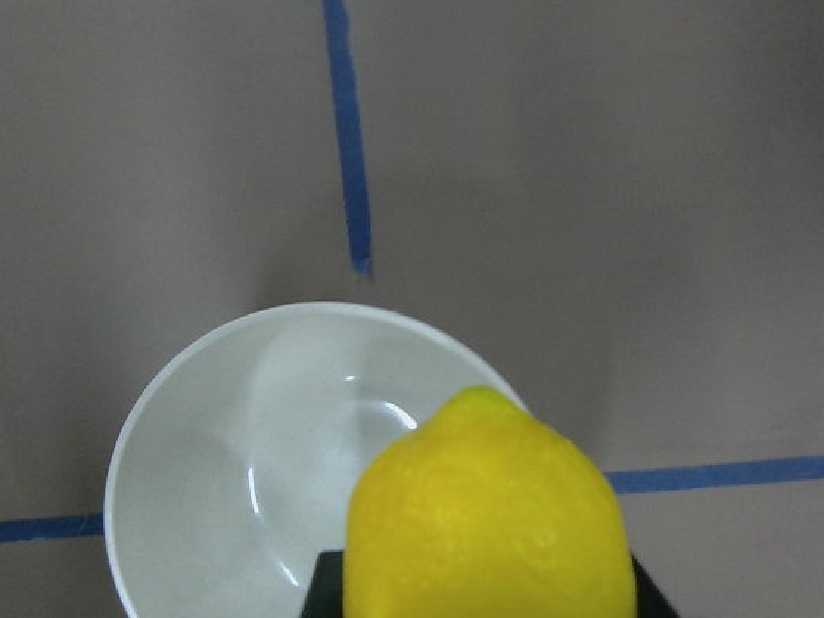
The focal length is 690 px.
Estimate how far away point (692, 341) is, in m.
0.278
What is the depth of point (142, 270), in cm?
29.2
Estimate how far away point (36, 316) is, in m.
0.298
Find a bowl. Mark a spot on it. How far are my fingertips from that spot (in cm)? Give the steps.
Where the fingertips would meet: at (473, 584), depth: about 16.0 cm
Bowl: at (245, 447), depth: about 28.5 cm
Ahead = object depth - fingertip depth = 28.5 - 16.0 = 12.5 cm
Right of the fingertips: about -8.6 cm
Down from the fingertips: about -1.2 cm
Straight-line distance = sqrt(ahead^2 + right^2 + down^2) = sqrt(12.5^2 + (-8.6)^2 + (-1.2)^2) = 15.2 cm
